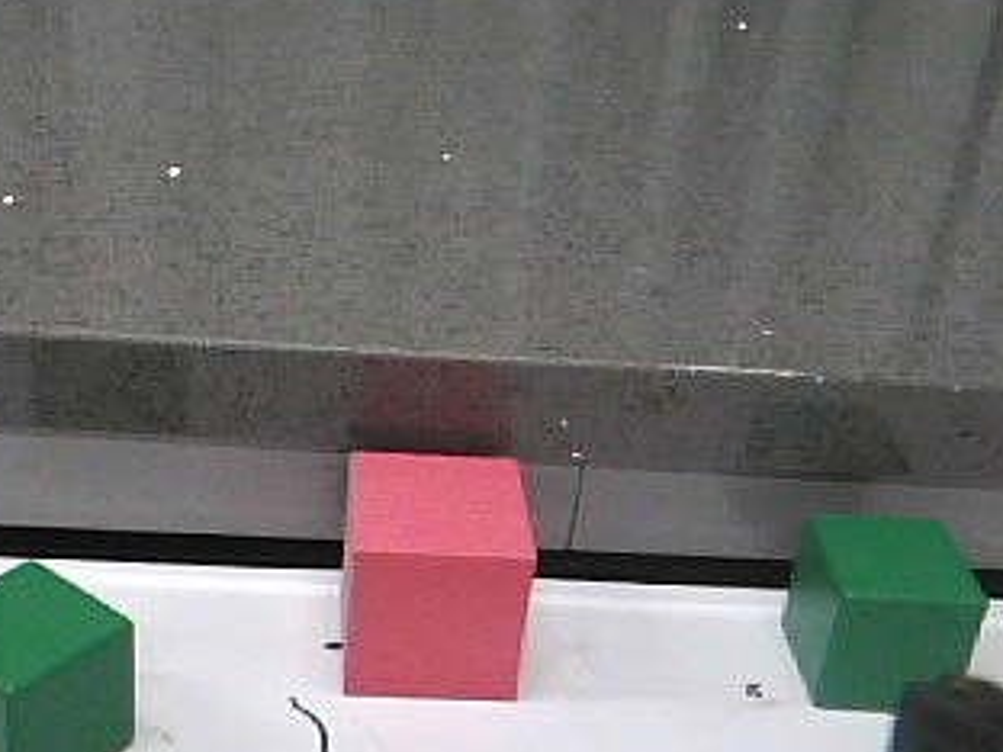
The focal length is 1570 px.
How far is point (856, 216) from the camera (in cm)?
67.7
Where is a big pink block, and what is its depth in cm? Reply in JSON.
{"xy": [438, 547], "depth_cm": 50.2}
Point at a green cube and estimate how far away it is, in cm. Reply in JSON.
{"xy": [24, 663], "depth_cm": 45.7}
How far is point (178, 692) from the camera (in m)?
0.524
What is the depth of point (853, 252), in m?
0.642
